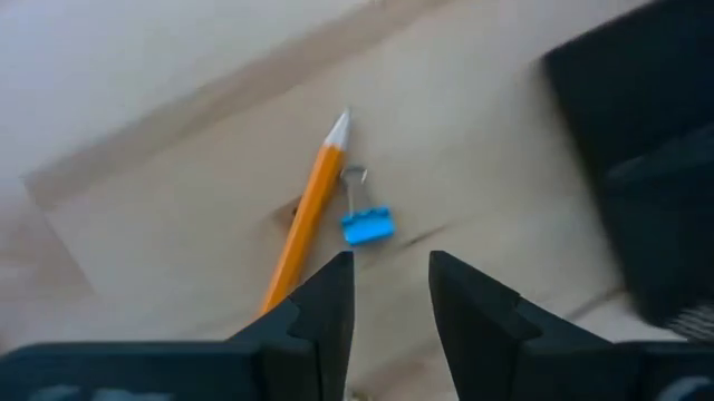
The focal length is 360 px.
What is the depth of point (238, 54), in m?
0.11
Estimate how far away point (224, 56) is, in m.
0.11
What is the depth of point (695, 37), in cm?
12.3
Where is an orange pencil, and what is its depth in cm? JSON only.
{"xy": [330, 155], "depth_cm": 11.5}
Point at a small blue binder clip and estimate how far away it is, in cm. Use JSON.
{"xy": [368, 224], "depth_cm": 11.7}
